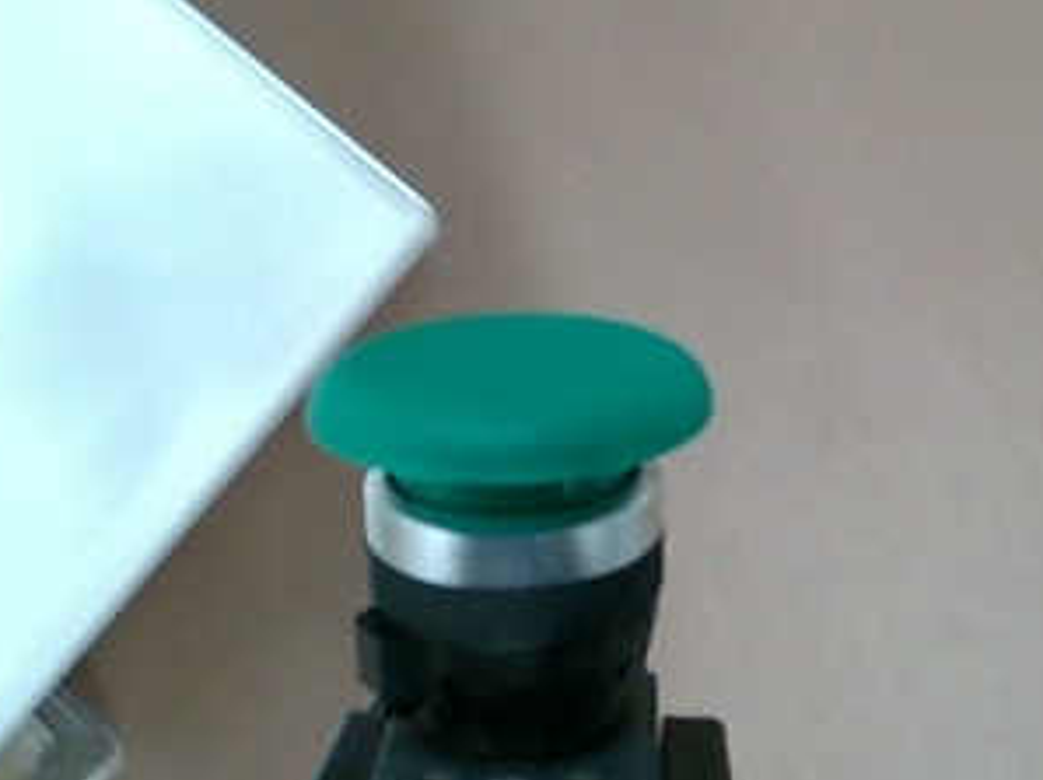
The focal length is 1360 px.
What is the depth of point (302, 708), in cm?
40.8
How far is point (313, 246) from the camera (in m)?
0.34
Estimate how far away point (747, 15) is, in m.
0.41
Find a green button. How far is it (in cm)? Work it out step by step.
Pixel: (498, 417)
Endpoints: (306, 419), (708, 419)
Apparent size = 708 − 306 = 402 px
Physical size ≈ 3.7 cm
Distance = focal length × physical size / apparent size = 1360 × 3.7 / 402 = 12.5 cm
